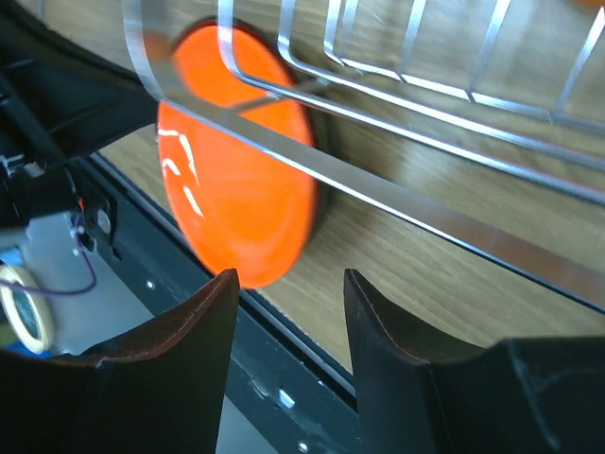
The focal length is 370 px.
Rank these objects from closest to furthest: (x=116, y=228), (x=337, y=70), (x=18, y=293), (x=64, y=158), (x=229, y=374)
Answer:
(x=337, y=70)
(x=64, y=158)
(x=229, y=374)
(x=116, y=228)
(x=18, y=293)

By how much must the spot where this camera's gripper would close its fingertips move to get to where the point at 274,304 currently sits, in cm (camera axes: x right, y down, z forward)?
(-1.8, 4.0, 14.8)

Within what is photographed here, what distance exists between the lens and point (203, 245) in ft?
0.885

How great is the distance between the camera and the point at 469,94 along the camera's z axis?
0.165 metres

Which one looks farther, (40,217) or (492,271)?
(40,217)

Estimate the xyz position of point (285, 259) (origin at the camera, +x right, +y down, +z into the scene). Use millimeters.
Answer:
(-11, 17, 207)

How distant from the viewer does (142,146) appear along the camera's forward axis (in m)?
0.358

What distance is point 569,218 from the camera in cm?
15.5

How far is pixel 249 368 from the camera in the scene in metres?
0.349

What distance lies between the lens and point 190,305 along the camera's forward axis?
105 millimetres

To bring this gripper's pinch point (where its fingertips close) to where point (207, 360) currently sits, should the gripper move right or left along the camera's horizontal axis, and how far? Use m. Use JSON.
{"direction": "left", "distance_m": 0.021}

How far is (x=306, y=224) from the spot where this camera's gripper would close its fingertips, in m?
0.051

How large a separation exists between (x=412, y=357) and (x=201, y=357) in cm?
5.7

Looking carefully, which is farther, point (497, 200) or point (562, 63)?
point (497, 200)

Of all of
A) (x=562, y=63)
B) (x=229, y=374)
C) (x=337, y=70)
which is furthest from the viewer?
(x=229, y=374)

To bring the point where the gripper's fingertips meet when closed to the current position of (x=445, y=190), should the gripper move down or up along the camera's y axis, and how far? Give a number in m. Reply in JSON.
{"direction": "up", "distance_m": 0.039}

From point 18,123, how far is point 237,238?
0.473 feet

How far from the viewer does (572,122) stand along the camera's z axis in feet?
0.475

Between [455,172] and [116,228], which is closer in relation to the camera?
[455,172]

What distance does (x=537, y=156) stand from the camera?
15.5 centimetres

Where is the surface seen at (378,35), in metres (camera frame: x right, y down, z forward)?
(0.037, -0.096, 0.184)

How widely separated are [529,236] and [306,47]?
0.154 m

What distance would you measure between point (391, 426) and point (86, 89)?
248mm

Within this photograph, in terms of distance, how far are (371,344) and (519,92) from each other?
129mm

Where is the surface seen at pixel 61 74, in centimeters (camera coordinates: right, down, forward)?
(-14.1, -9.0, 21.2)

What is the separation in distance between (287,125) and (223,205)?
9.3 centimetres

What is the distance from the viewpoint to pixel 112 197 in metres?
0.428
